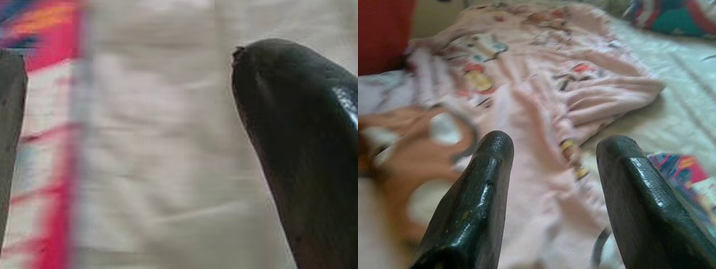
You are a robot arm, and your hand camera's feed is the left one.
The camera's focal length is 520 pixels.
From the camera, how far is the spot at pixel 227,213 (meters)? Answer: About 0.262 m from the camera.
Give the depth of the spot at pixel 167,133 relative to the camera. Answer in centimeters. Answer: It's roughly 28.3 cm from the lens.
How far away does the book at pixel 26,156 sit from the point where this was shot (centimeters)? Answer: Approximately 26.3 cm.
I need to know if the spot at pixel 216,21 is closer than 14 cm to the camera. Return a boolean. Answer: False
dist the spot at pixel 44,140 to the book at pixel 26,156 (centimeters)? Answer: Roughly 1.3 cm.
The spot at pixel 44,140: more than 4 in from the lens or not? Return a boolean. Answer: True
